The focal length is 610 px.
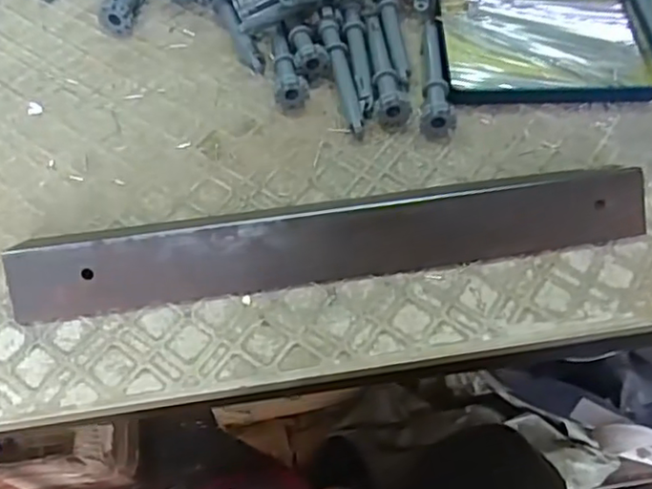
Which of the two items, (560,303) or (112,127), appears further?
(112,127)

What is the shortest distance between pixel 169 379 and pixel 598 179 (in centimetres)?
23.2

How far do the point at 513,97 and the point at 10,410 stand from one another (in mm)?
320

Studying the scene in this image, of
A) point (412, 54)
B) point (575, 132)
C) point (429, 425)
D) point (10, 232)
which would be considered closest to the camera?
point (10, 232)

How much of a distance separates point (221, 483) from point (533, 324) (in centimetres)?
81.9

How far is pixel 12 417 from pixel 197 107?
7.81 inches

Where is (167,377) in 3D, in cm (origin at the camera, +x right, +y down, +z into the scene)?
(-7.3, 6.1, 28.3)

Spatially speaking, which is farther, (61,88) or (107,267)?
(61,88)

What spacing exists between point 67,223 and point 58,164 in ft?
0.138

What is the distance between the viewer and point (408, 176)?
1.130 ft

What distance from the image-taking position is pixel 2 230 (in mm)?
326

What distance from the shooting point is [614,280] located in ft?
1.010

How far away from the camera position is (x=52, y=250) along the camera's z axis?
288 mm

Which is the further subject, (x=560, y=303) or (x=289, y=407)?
(x=289, y=407)

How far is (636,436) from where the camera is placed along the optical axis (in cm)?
55.7

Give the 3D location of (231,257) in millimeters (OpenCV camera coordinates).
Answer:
(-46, 6, 300)

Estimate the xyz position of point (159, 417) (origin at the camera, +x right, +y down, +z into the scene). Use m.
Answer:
(-0.271, 0.282, 0.999)

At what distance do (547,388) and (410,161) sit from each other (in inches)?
22.14

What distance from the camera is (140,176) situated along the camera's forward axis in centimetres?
34.5

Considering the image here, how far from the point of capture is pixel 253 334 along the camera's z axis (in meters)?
0.294

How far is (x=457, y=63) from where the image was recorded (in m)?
0.387

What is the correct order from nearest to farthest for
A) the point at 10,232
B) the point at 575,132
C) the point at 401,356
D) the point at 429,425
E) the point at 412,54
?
the point at 401,356
the point at 10,232
the point at 575,132
the point at 412,54
the point at 429,425

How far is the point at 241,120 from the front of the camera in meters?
0.367
